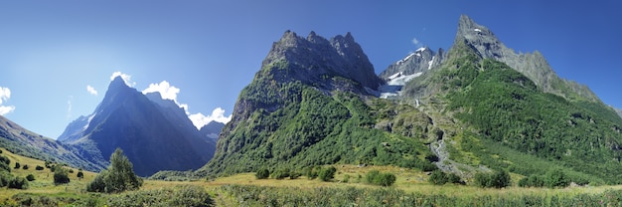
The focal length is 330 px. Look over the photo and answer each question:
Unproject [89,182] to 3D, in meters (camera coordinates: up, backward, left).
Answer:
(-13.07, -55.31, 36.59)

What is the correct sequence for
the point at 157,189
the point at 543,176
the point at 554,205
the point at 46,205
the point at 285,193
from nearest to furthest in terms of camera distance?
the point at 554,205, the point at 46,205, the point at 285,193, the point at 157,189, the point at 543,176

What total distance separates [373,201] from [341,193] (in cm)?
785

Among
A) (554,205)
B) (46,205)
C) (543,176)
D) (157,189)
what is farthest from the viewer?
(543,176)

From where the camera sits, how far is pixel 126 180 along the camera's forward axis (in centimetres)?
5881

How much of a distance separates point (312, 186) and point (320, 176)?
1763cm

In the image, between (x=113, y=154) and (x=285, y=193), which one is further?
(x=113, y=154)

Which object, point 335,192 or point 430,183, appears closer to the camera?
point 335,192

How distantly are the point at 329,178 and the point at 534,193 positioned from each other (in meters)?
44.8

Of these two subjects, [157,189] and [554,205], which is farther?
[157,189]

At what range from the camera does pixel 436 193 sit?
1374 inches

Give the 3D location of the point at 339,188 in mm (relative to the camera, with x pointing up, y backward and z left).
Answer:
(-11065, -43531, -3688)

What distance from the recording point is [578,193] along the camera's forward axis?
91.4 feet

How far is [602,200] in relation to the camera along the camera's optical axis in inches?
886

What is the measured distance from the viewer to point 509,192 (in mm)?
31469

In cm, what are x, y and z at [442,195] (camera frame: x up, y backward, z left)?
(-857, -3117, -1228)

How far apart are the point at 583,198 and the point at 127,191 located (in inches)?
2163

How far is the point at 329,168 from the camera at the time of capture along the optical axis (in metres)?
75.4

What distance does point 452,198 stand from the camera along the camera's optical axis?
29.0 meters

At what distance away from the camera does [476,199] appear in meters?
27.6

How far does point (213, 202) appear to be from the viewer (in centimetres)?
4284

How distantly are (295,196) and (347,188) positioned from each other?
30.6ft

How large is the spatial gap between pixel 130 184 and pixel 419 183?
5041 centimetres
